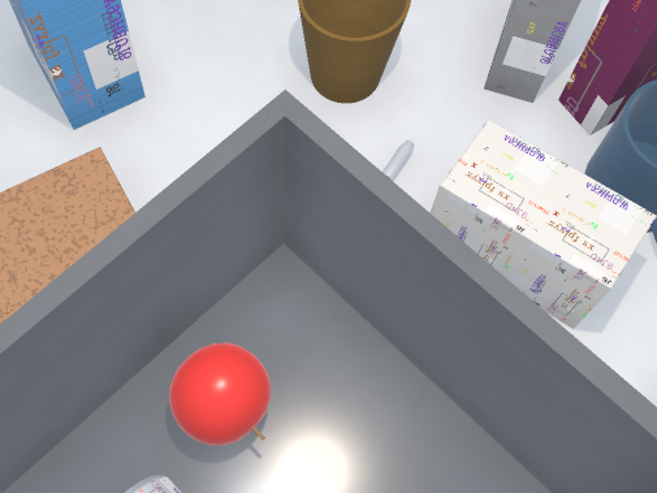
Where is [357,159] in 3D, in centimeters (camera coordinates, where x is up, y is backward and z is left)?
(4.7, -47.0, -1.5)

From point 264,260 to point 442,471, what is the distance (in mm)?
189

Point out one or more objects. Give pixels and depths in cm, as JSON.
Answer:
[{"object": "cup", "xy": [351, 11], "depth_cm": 67.3}]

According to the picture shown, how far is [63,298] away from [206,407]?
12.8cm

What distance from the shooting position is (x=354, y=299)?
1.970 ft

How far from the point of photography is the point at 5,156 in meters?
0.65

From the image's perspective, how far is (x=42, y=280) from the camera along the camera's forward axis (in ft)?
1.89

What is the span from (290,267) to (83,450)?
0.622 feet

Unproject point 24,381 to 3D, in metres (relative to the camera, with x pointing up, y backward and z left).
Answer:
(-0.073, -0.458, 0.164)

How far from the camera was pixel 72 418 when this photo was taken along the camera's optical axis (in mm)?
550

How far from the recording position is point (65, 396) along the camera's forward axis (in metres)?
0.52

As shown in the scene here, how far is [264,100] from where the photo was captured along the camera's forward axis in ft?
2.24

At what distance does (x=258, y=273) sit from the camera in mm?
620

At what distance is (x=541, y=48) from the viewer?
2.087 feet
